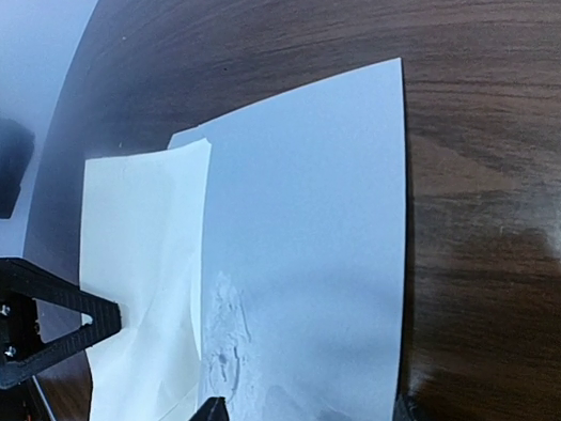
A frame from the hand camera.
Could you estimate how far pixel (36, 155) is from the camera? Answer: 510 millimeters
Pixel (189, 244) from pixel (51, 10), distance? Answer: 649 millimeters
If you measured straight from pixel (102, 113) to pixel (541, 286) with a ruler, what would you get? Answer: 349 millimeters
